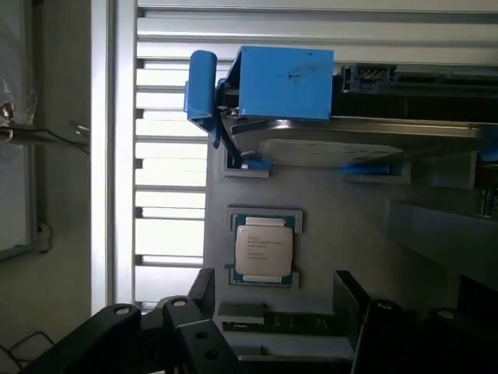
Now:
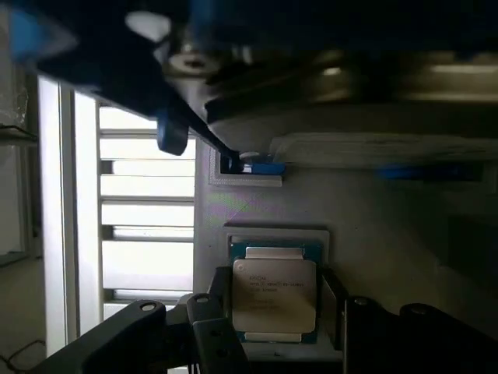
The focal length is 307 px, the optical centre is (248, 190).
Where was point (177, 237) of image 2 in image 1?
[192, 216]
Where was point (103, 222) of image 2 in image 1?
[136, 205]
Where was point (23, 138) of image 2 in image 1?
[49, 139]
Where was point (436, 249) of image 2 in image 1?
[380, 226]
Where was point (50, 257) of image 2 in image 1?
[96, 230]
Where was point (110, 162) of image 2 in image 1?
[141, 160]
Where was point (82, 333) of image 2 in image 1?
[118, 288]
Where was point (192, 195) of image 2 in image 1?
[204, 185]
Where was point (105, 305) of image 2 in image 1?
[136, 268]
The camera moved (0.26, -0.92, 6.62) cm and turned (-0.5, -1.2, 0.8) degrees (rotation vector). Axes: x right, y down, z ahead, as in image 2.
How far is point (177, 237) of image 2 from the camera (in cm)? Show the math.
Match in image 1: (192, 216)
Lens distortion: small
Without the rotation = (192, 216) rotated by (0.5, 1.2, -0.8) degrees = (199, 214)
Parallax in y = 214 − 237 = -23 px
Pixels from centre = 214 − 190 = 24 px
Depth = (focal length × move down − pixels from centre × move ahead) / parallax = (307 × (-0.92) − 24 × 6.62) / (-23) = (-282.44 − 158.88) / (-23) = -441.32 / (-23) = 19.2 cm
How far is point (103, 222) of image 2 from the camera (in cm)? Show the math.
Match in image 1: (136, 205)
Lens distortion: small
Without the rotation = (136, 205) rotated by (0.5, 1.2, -0.8) degrees = (143, 204)
Parallax in x = 143 − 103 = 40 px
Pixels from centre = 143 − 248 = -105 px
Depth = (focal length × move right − pixels from centre × move ahead) / parallax = (307 × 0.26 − (-105) × 6.62) / 40 = (79.82 − (-695.1)) / 40 = 774.92 / 40 = 19.4 cm
